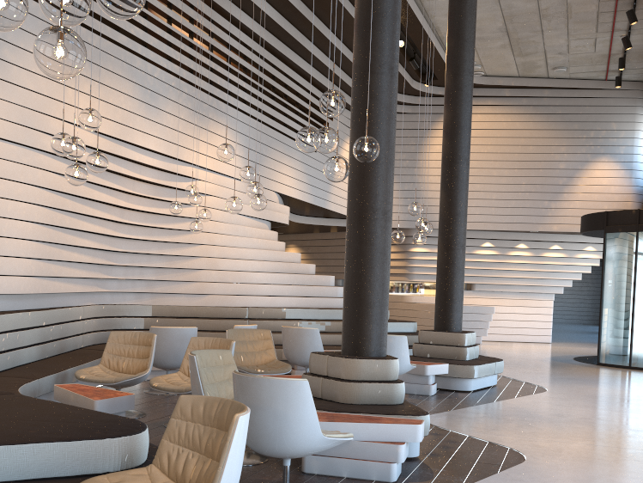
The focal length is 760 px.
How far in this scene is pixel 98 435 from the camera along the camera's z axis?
336 centimetres

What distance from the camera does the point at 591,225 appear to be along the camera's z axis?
14.5 metres

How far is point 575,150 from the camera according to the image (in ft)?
59.4

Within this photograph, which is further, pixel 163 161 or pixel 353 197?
pixel 163 161

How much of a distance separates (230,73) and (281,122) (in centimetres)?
229

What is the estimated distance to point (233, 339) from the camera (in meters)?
8.20

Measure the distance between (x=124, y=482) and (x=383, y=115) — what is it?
3.91m

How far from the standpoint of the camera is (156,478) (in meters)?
3.23

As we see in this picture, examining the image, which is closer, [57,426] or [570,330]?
[57,426]

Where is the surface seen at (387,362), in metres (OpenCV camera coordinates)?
(0.52, 0.95, 5.96)

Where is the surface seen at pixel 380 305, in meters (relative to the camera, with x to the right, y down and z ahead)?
(0.48, 0.52, 6.15)

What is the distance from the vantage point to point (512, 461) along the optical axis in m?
5.69

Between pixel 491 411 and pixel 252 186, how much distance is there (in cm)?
347

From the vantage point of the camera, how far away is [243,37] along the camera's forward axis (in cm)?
1219

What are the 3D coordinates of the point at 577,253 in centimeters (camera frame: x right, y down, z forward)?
(628, 32, 1917)

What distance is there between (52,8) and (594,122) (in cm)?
1728

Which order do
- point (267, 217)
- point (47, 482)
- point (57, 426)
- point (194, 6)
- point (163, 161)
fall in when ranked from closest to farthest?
point (47, 482), point (57, 426), point (163, 161), point (194, 6), point (267, 217)

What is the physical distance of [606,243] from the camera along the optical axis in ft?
46.0

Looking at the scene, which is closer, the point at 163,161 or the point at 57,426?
the point at 57,426

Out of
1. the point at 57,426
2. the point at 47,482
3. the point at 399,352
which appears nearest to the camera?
the point at 47,482

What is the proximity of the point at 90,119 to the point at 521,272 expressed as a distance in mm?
15398

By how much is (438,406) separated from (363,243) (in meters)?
2.93

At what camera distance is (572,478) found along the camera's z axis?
17.2 ft
